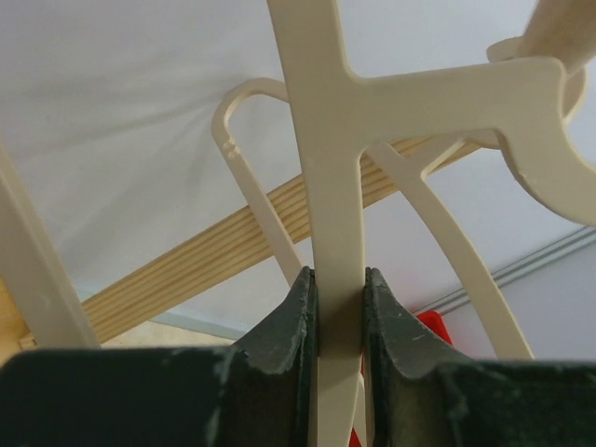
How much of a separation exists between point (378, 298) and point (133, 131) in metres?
0.389

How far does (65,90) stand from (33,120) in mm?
46

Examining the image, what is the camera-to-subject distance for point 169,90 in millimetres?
397

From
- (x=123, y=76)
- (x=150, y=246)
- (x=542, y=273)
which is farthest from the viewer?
(x=542, y=273)

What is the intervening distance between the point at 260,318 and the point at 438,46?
57.3 centimetres

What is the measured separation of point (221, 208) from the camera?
1.778 feet

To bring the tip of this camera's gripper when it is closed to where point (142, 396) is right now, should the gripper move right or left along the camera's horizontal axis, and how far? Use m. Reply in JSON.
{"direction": "left", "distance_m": 0.029}

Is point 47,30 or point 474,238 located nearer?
point 47,30

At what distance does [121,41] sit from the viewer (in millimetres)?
348

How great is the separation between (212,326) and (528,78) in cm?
71.3

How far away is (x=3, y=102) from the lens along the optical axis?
0.375 m

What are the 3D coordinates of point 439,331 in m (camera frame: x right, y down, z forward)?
(0.312, 0.240, 0.858)

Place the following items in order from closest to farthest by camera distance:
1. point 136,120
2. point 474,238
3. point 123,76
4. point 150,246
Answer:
point 123,76 → point 136,120 → point 150,246 → point 474,238

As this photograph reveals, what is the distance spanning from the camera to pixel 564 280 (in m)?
0.824

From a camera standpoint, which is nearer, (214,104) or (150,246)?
(214,104)

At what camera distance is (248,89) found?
0.403 metres

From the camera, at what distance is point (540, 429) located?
28 mm

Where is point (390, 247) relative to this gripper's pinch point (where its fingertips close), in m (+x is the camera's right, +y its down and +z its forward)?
(0.149, 0.023, 0.556)

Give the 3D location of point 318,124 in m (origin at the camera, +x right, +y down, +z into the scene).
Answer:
(0.006, -0.025, 0.101)

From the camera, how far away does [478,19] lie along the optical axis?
414mm

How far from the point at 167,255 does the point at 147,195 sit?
0.486 feet

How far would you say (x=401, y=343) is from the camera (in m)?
0.077

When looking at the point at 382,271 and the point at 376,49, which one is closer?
the point at 376,49

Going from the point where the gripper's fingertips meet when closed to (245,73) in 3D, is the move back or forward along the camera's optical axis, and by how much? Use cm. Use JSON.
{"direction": "forward", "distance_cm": 25.4}

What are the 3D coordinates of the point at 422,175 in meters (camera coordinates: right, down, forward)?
(0.073, -0.028, 0.229)

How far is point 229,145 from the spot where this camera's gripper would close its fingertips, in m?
0.259

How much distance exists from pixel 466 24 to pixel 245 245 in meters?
0.332
